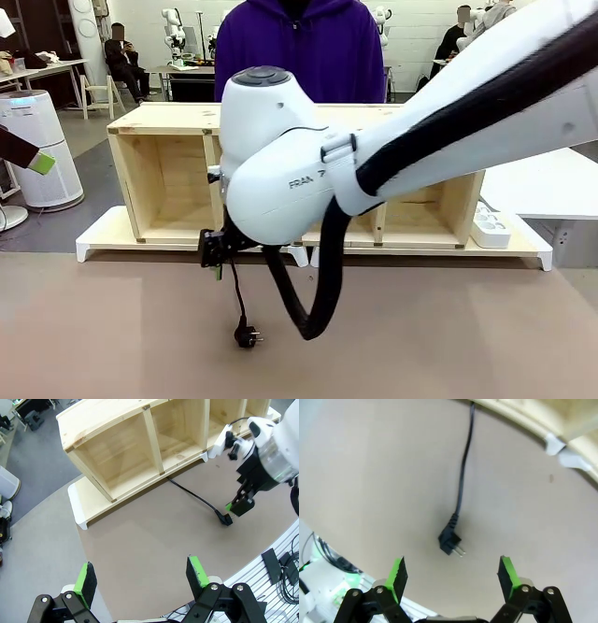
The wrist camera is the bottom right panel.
From the lens, pixel column 491, row 485 is about two hundred ninety millimetres away.
The angled two-pin plug at pixel column 451, row 539 appears at a camera distance of two hundred eighty-one millimetres.
distance from pixel column 443, row 613 to pixel column 440, row 468 is roughly two hundred ninety-seven millimetres
Pixel column 364, row 423 lies at roughly two hundred ninety-six millimetres from the camera.
The direct distance between the angled two-pin plug at pixel column 451, row 539 and pixel column 364, row 423 works out to three hundred five millimetres.
From the lens, pixel column 440, row 468 is about two hundred ninety-four millimetres away.
Looking through the camera, pixel column 415, row 434 is about two hundred ninety-one millimetres away.
From the viewpoint of this photo, pixel column 443, row 613 is three hundred twenty-two millimetres away.
